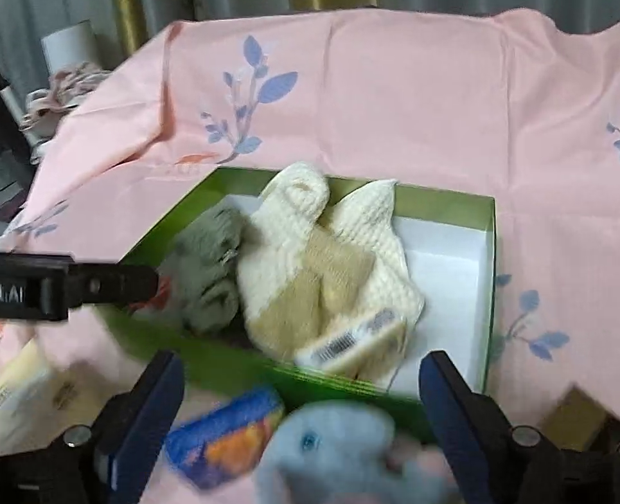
**Question:** In this picture, how far from the camera is the pale packet near (28, 400) in centimetres? Use a full sentence.
**Answer:** Along the camera's viewing axis, the pale packet near (28, 400) is 20.3 cm out.

**Question:** Pick the nearer of the spot at pixel (565, 144) and the blue plush near (349, 490). Use a full sentence.
**Answer:** Of the spot at pixel (565, 144) and the blue plush near (349, 490), the lower depth value goes to the blue plush near (349, 490).

**Question:** How far does the spot at pixel (103, 99) lie from the point of view of this shot in centimetres? Use a full sentence.
**Answer:** The spot at pixel (103, 99) appears at a camera distance of 59.3 cm.

**Question:** In three-dimensional space, how far apart are the blue-orange packet near (224, 436) and the pale packet near (28, 400) in centimetres? Use a full sentence.
**Answer:** The vector from the blue-orange packet near (224, 436) to the pale packet near (28, 400) has a length of 14.4 cm.

**Question:** What distance is there between the blue plush near (349, 490) and the spot at pixel (236, 377) in centimetres? Use a full sentence.
**Answer:** In the real scene, the blue plush near (349, 490) and the spot at pixel (236, 377) are separated by 11.1 cm, point to point.

